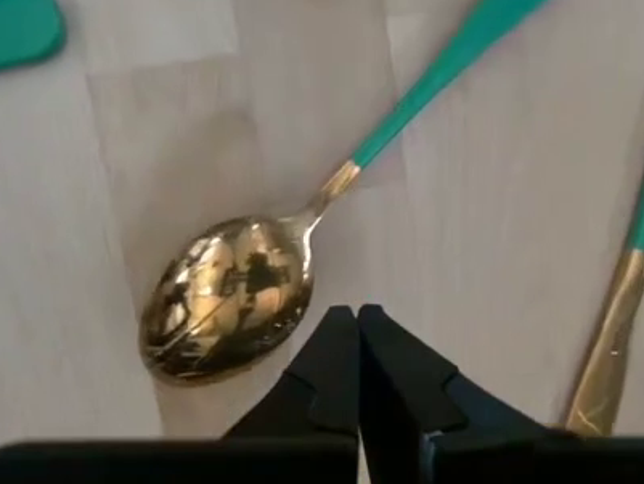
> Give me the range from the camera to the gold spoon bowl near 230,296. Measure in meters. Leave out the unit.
0.157
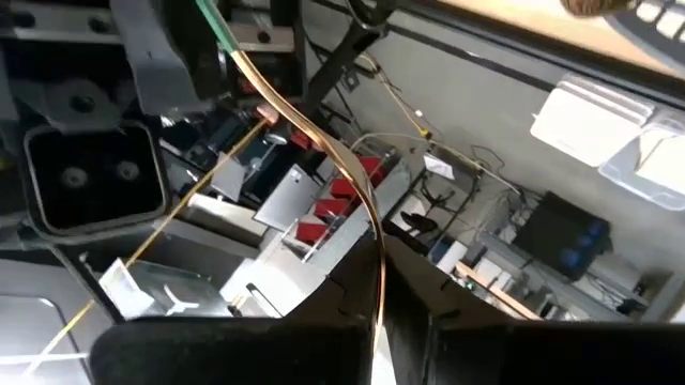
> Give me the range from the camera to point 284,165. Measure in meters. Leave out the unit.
4.456
